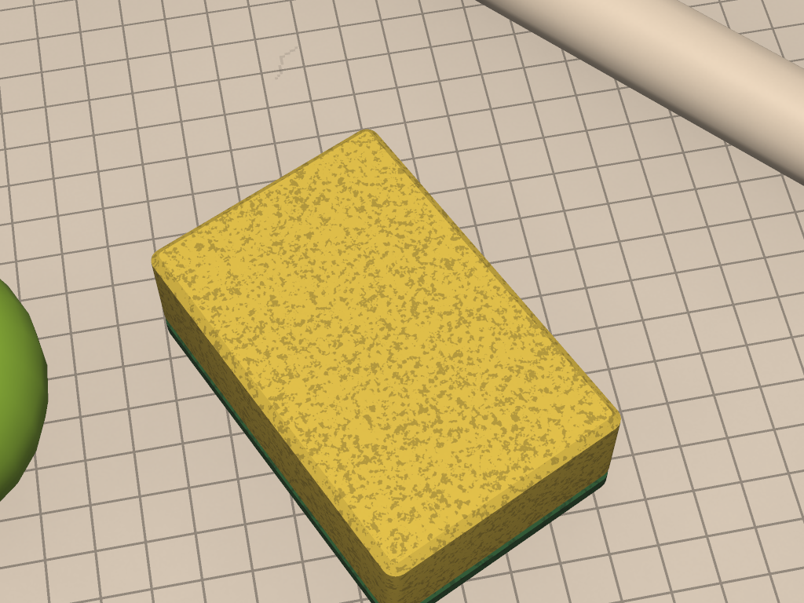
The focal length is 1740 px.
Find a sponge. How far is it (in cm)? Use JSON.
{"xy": [385, 371], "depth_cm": 36.9}
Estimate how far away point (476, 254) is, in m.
0.384
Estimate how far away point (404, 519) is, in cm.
35.3
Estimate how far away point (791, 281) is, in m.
0.419
